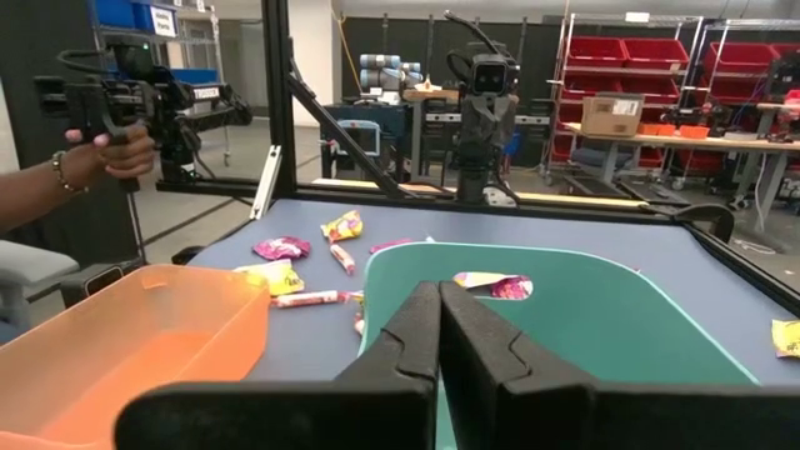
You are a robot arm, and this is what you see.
### How far must the end effector move forward until its tips are level with the green bin @ (598, 314)?
a. 0.07 meters
b. 0.60 meters
c. 0.15 meters
d. 0.30 meters
c. 0.15 meters

### Describe the move, relative to the hand, that would put the fingertips at the orange bin @ (170, 326).
a. 0.23 meters to the right, 0.17 meters down, 0.23 meters forward
b. 0.23 meters to the right, 0.17 meters up, 0.23 meters forward
c. 0.23 meters to the left, 0.17 meters up, 0.23 meters forward
d. 0.23 meters to the left, 0.17 meters down, 0.23 meters forward
d. 0.23 meters to the left, 0.17 meters down, 0.23 meters forward

### wrist camera vertical offset from the gripper's centerline to the green bin @ (598, 314)
a. 0.10 meters down
b. 0.10 meters up
a. 0.10 meters down

### How far should you strafe to line up with the green bin @ (598, 314)?
a. 0.13 meters to the left
b. 0.13 meters to the right
b. 0.13 meters to the right

